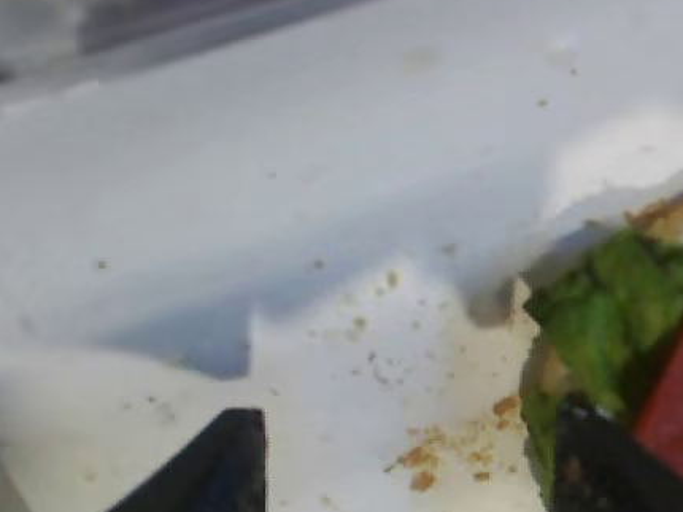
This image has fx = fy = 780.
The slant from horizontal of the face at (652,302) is 37 degrees.
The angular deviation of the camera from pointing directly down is 25 degrees.
